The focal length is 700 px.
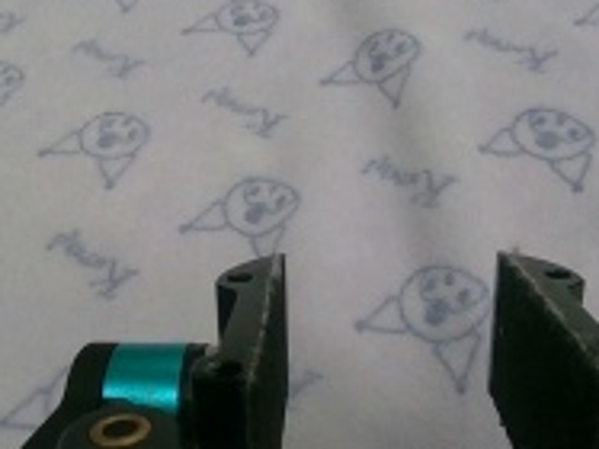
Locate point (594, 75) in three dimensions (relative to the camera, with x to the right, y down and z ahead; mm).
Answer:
(81, -40, 192)

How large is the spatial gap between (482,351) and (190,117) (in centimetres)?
10.6

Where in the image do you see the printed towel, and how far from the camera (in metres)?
[126,145], 0.197 metres

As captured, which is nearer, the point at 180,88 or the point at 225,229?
the point at 225,229

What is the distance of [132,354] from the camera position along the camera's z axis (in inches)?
3.27

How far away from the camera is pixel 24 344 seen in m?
0.156

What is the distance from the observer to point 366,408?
13.7 cm

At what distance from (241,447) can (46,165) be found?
5.72 inches

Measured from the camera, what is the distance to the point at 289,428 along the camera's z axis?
0.136 metres

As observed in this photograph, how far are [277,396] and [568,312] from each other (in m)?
0.037

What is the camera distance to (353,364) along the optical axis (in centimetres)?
14.3

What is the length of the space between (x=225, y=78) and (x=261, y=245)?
65 mm

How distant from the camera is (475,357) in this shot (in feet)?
0.462

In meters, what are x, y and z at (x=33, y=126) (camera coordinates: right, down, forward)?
(-0.077, -0.028, 0.207)

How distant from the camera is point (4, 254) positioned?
17.5cm

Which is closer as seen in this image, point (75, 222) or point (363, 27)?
point (75, 222)

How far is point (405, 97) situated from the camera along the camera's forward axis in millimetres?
195

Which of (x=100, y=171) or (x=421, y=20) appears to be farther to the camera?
(x=421, y=20)
